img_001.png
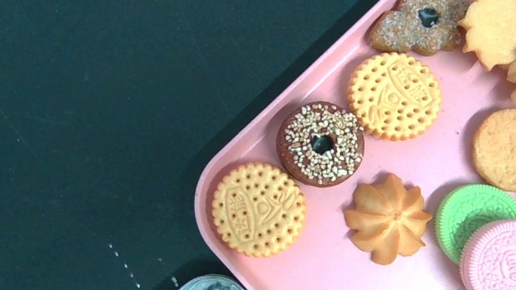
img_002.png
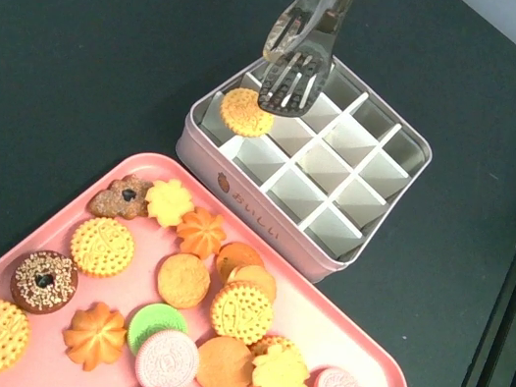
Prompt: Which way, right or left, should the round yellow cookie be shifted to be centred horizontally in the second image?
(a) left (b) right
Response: b

